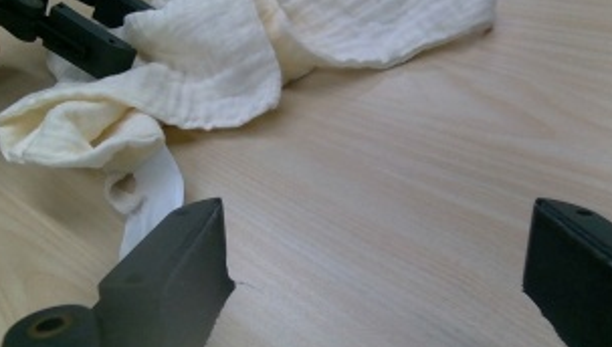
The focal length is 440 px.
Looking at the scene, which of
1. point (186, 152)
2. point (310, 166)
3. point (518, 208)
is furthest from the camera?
point (186, 152)

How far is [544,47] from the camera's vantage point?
21.0 centimetres

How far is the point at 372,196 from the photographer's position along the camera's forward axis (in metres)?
0.171

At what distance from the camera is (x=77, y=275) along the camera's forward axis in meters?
0.177

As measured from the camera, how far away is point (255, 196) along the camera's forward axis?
0.185m

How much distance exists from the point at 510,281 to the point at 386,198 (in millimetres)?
54

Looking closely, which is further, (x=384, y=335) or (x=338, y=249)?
(x=338, y=249)

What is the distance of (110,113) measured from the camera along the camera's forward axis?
21.1 cm

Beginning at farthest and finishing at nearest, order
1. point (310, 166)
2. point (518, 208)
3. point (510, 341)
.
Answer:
point (310, 166)
point (518, 208)
point (510, 341)

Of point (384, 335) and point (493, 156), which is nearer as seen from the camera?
point (384, 335)

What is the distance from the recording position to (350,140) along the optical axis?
0.195 m

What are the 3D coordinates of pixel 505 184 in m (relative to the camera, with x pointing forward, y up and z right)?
(0.161, -0.004, 0.076)

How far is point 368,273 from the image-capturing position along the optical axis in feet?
0.491

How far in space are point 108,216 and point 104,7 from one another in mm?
141

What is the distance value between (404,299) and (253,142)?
0.341 feet

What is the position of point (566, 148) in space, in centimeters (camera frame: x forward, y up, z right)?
(16.6, 1.0, 10.3)

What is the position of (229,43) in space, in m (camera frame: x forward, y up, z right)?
(0.219, 0.063, -0.037)

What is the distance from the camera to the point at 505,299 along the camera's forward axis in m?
0.132

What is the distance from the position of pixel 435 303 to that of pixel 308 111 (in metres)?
0.113

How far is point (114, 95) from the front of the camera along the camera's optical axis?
0.693ft

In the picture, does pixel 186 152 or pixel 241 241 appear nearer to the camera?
pixel 241 241

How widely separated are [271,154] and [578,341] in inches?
5.75
